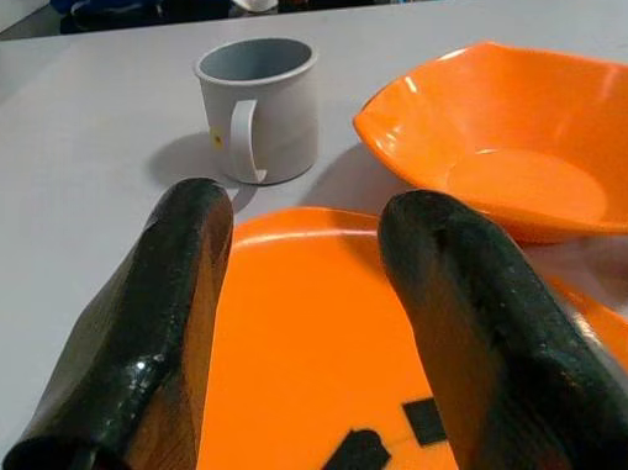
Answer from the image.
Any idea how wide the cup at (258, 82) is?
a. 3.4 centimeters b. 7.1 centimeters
b

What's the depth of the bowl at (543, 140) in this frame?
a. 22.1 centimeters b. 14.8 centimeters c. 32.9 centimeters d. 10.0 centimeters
c

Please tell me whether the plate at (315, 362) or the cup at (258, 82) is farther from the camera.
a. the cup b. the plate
a

